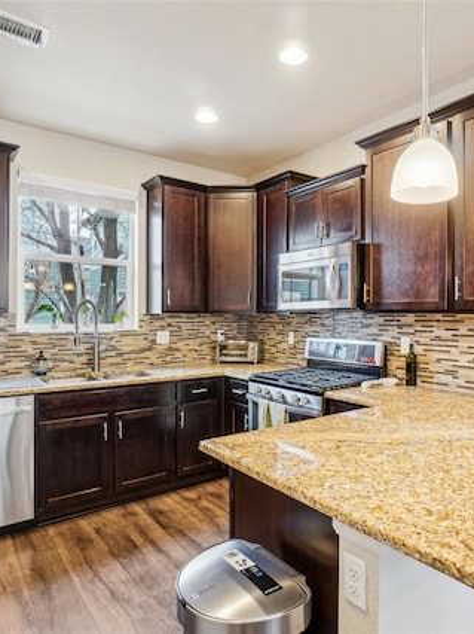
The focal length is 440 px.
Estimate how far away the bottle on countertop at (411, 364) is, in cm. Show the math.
Opposite edges: (411, 342), (410, 386)
Actual span ≈ 28.7 cm
Span in pixels = √((411 - 410)² + (386 - 342)²) = 44 px
Distance = focal length · actual span / span in pixels = 440 · 28.7 / 44 = 287.0 cm
